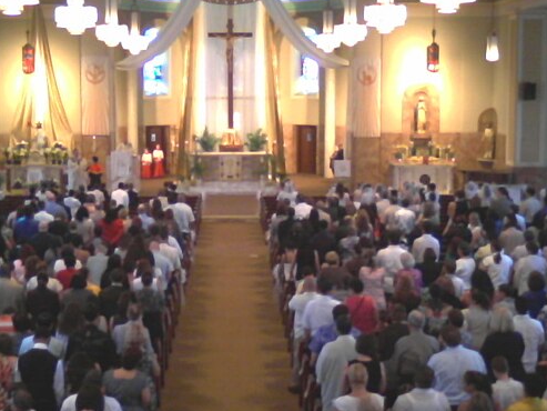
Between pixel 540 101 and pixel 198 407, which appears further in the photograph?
pixel 540 101

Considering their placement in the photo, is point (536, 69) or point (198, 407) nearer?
point (198, 407)

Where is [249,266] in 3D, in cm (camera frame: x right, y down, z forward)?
(-43, 105, 1692)

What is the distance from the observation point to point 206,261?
17.3m

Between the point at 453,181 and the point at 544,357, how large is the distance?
16031 mm

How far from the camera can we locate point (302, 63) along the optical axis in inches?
1216

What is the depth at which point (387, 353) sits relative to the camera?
26.4ft

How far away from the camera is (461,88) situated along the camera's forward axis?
25642mm

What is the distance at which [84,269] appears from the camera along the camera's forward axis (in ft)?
30.4

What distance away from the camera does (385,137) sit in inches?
997

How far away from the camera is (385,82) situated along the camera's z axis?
2522cm

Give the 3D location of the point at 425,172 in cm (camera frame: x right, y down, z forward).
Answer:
(372, -81, 2401)

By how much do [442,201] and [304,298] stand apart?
9381mm

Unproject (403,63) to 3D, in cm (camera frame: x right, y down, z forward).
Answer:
(336, -366, 2526)

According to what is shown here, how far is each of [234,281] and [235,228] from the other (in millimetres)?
5014

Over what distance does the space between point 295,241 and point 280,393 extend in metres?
2.75

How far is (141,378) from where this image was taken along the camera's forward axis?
720 centimetres

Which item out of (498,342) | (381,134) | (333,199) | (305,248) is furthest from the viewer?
(381,134)

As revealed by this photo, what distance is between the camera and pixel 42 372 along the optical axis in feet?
23.2

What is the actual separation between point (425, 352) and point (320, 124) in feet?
72.5

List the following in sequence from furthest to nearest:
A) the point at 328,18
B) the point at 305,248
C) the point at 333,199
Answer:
1. the point at 328,18
2. the point at 333,199
3. the point at 305,248

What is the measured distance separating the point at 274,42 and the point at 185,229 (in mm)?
15255

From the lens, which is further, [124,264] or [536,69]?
[536,69]
